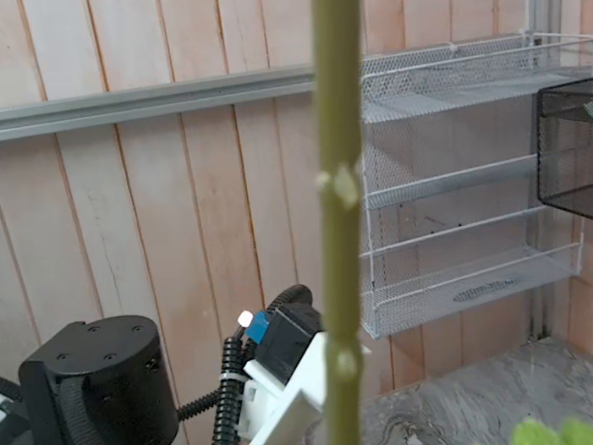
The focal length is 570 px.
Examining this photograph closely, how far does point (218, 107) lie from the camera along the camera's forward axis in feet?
2.30

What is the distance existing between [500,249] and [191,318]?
433 millimetres

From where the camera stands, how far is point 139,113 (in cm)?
65.1

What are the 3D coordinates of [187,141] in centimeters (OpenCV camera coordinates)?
(-13.0, -9.0, 70.0)

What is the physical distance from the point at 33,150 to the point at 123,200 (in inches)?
4.19

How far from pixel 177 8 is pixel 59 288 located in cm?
33.8

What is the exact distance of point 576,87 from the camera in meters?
0.65

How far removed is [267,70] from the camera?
70.8 centimetres

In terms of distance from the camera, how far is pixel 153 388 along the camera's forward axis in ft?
0.98

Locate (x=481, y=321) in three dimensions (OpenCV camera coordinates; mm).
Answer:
(303, 152, 900)

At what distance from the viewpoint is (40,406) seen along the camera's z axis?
30.3 centimetres

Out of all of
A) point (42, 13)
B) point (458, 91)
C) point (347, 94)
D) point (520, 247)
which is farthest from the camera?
point (520, 247)

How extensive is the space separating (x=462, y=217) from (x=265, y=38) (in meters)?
0.34

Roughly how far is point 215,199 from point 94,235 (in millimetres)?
148

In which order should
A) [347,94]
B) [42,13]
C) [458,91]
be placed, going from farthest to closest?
[458,91] → [42,13] → [347,94]

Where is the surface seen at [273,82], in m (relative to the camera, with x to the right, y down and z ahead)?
(-0.026, -0.155, 0.685)

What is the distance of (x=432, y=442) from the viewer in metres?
0.70

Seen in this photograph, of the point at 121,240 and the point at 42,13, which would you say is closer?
the point at 42,13

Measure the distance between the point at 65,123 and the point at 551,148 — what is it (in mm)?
568

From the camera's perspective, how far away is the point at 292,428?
0.890ft

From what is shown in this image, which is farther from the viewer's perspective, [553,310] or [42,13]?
[553,310]

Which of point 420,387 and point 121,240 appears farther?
point 420,387

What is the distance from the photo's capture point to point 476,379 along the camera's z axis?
80.0 centimetres
